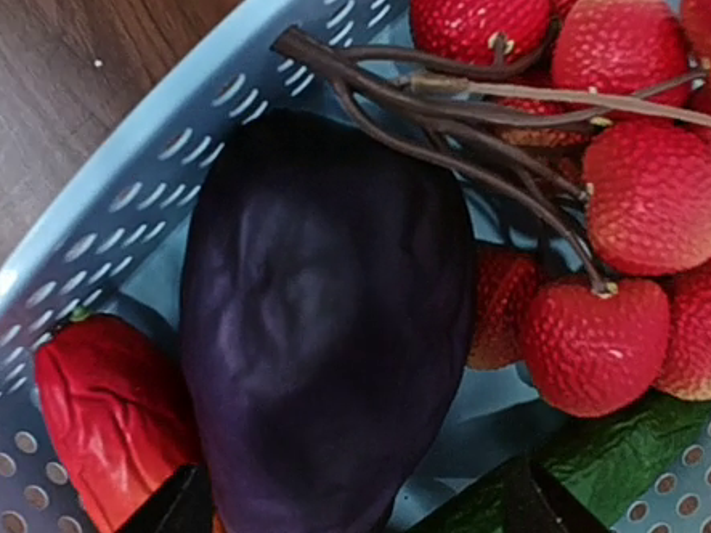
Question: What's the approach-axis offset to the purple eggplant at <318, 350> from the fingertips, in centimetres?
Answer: approx. 2.2 cm

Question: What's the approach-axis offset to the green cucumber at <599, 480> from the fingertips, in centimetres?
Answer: approx. 3.0 cm

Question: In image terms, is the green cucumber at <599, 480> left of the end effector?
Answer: no

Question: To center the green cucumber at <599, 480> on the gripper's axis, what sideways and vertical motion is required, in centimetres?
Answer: 7.4 cm to the right; 4.5 cm down

